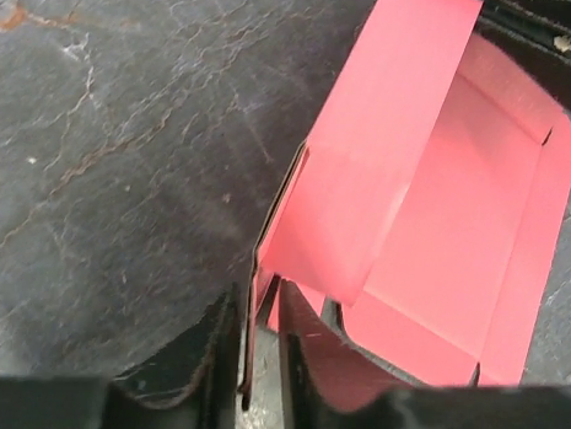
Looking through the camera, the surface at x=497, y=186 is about 0.224 m away.
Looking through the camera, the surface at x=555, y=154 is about 0.246 m away.
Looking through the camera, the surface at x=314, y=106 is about 0.193 m away.
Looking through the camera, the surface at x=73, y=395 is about 0.033 m away.
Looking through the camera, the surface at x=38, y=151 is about 0.144 m away.
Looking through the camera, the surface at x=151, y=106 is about 0.163 m away.
